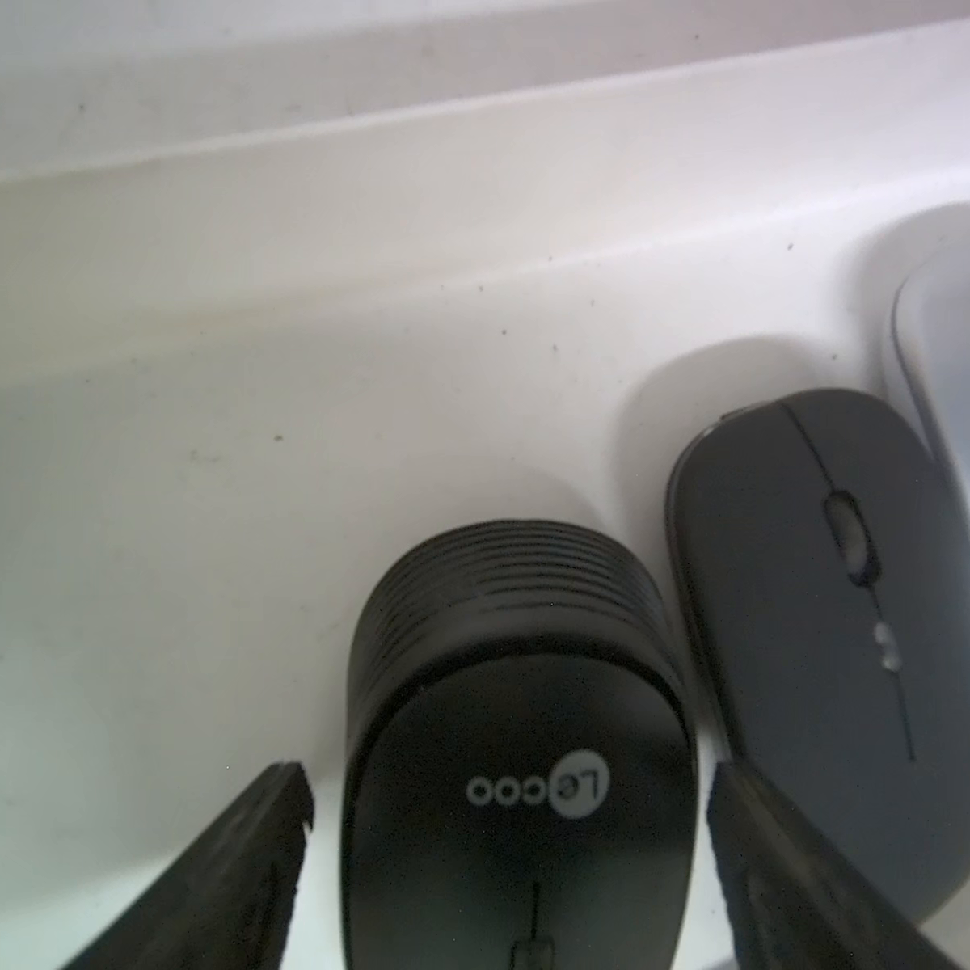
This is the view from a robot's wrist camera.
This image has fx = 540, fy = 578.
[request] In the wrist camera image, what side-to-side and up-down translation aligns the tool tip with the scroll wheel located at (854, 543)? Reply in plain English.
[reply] The offset is 6.2 cm right and 3.4 cm up.
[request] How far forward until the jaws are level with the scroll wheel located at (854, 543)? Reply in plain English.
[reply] 2.1 cm more.
